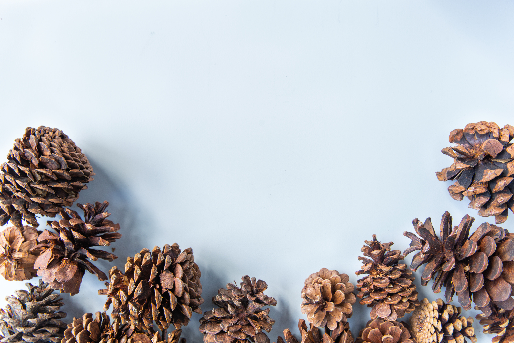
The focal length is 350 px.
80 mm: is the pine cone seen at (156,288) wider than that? Nope
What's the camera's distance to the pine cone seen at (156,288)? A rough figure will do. 242 mm
